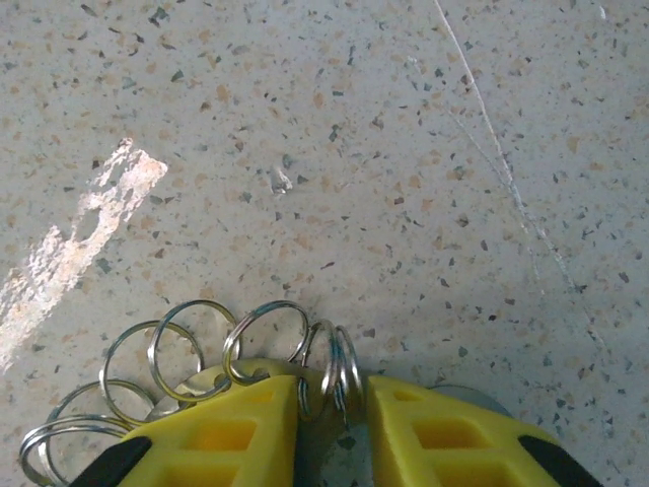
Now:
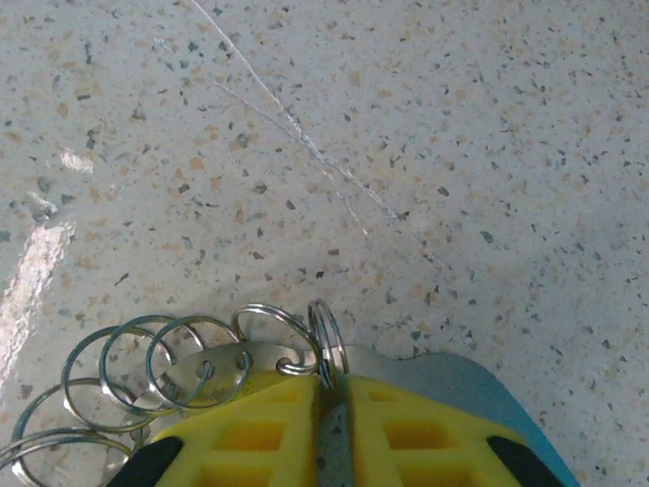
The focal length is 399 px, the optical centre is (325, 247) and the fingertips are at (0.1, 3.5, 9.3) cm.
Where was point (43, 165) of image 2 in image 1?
[290, 144]
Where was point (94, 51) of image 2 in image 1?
[356, 54]
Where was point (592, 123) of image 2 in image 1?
out of view
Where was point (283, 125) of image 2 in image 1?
[497, 169]
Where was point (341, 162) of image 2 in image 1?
[538, 220]
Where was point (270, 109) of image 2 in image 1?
[490, 150]
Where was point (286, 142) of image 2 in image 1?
[496, 186]
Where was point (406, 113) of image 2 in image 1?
[610, 190]
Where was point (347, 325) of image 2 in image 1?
[503, 372]
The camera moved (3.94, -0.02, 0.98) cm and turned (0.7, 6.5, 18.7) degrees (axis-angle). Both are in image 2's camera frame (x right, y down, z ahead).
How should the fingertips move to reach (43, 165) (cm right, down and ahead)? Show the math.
In image 1: (290, 144)
Lens distortion: small
Without the rotation = (290, 144) rotated by (-0.7, -6.5, -18.7) degrees = (213, 171)
Shift in x = 213 − 43 = 170 px
Pixels from centre = 213 − 325 = -112 px
Depth = (focal length × move right − pixels from centre × move ahead) ÷ shift = (399 × 3.94 − (-112) × 0.98) ÷ 170 = (1572.06 − (-109.76)) ÷ 170 = 1681.82 ÷ 170 = 9.9 cm
Right of the camera = (x − centre x) × depth ÷ focal length = (43 − 325) × 9.9 ÷ 399 = -7.0 cm
Down from the camera = (y − centre y) × depth ÷ focal length = (165 − 247) × 9.9 ÷ 399 = -2.0 cm
Offset = (right, down, depth) − fingertips = (-7.0, -2.0, 9.9) − (0.1, 3.5, 9.3) = (-7.1, -5.5, 0.6) cm
Would the fingertips close on that exact spot? no
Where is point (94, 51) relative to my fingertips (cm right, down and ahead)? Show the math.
In image 1: (356, 54)
Lens distortion: small
Without the rotation = (356, 54) rotated by (-0.7, -6.5, -18.7) degrees = (249, 66)
Shift in x = 249 − 94 = 155 px
Pixels from centre = 249 − 325 = -76 px
Depth = (focal length × move right − pixels from centre × move ahead) ÷ shift = (399 × 3.94 − (-76) × 0.98) ÷ 155 = (1572.06 − (-74.48)) ÷ 155 = 1646.54 ÷ 155 = 10.6 cm
Right of the camera = (x − centre x) × depth ÷ focal length = (94 − 325) × 10.6 ÷ 399 = -6.1 cm
Down from the camera = (y − centre y) × depth ÷ focal length = (51 − 247) × 10.6 ÷ 399 = -5.2 cm
Offset = (right, down, depth) − fingertips = (-6.1, -5.2, 10.6) − (0.1, 3.5, 9.3) = (-6.2, -8.7, 1.3) cm
Would the fingertips close on that exact spot? no
